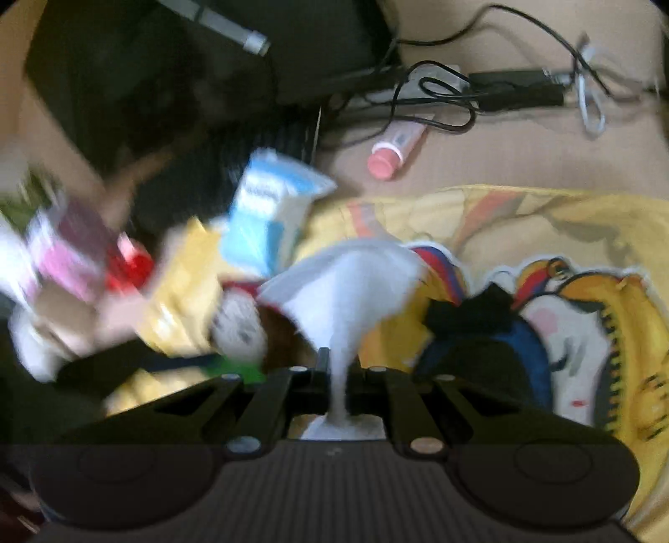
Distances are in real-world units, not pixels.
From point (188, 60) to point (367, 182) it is twenty-six centimetres.
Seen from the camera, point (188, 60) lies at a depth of twenty-six centimetres.
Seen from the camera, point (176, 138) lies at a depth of thirty-nine centimetres.
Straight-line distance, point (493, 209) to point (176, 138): forty-four centimetres.
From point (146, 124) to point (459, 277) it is forty-nine centimetres.
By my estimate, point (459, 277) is twenty-two centimetres from the camera.
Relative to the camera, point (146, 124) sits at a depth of thirty-eight centimetres.
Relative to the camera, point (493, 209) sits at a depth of twenty-three centimetres.
